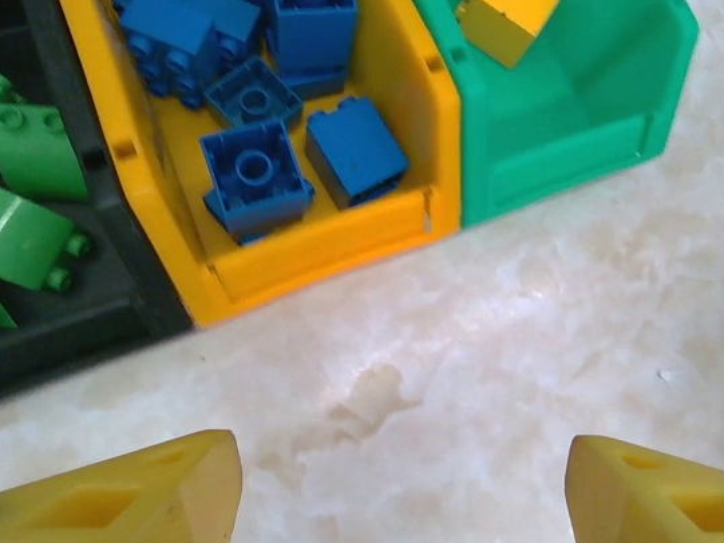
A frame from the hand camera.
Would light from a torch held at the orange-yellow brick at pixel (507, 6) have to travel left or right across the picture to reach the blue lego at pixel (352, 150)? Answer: Left
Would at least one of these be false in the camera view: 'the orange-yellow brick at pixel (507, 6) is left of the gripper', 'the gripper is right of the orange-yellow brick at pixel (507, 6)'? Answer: Yes
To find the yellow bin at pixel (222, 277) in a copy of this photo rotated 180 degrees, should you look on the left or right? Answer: Right
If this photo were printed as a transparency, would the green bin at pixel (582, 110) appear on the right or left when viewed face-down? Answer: Left
